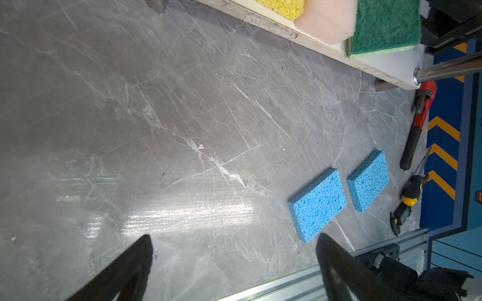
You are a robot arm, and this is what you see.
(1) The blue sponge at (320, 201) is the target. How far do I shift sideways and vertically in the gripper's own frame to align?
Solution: 148 mm to the right, then 122 mm down
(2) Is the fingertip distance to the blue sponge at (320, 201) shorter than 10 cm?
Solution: No
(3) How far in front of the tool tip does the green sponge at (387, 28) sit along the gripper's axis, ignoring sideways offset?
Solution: 190 mm
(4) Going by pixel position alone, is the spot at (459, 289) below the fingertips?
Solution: Yes
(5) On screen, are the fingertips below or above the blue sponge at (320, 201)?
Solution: Below
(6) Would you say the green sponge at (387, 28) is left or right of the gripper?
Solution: Right
